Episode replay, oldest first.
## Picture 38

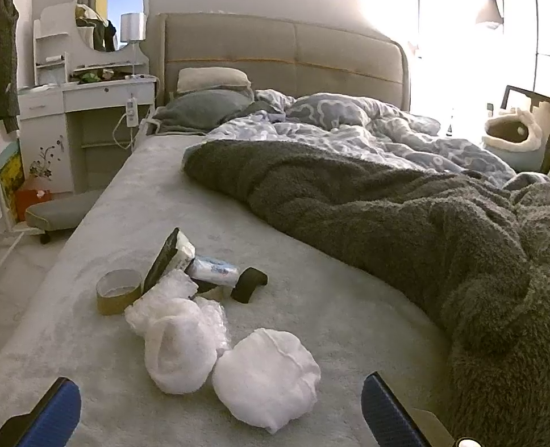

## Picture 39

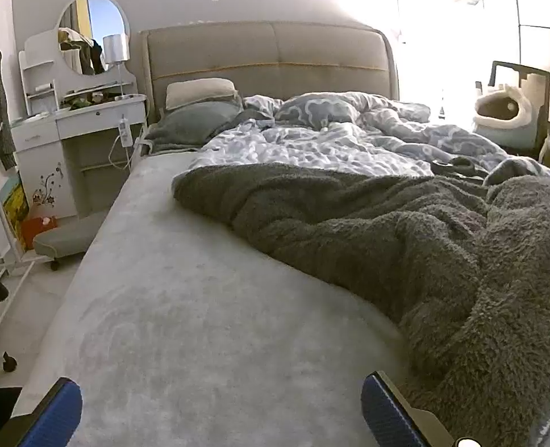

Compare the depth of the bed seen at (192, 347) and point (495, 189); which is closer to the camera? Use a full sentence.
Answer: In this photo, of the bed seen at (192, 347) and point (495, 189), the one closer to the camera is the bed seen at (192, 347).
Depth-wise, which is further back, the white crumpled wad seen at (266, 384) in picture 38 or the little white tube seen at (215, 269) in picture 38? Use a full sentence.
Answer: Of the two, the white crumpled wad seen at (266, 384) in picture 38 and the little white tube seen at (215, 269) in picture 38, the farther is the little white tube.
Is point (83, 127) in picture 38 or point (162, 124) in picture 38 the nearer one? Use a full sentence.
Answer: Point (83, 127) in picture 38 and point (162, 124) in picture 38 differ in depth, and the closer of them is point (162, 124) in picture 38.
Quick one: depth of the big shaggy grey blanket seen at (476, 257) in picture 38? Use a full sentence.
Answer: The big shaggy grey blanket seen at (476, 257) in picture 38 sits 24.6 cm from the camera.
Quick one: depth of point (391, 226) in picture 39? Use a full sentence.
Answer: Looking through the camera, point (391, 226) in picture 39 is about 39.8 cm away.
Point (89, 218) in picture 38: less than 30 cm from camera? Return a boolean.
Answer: false
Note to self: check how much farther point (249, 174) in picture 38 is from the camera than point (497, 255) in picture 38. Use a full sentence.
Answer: Relative to the camera, point (249, 174) in picture 38 is deeper than point (497, 255) in picture 38 by 31.8 cm.
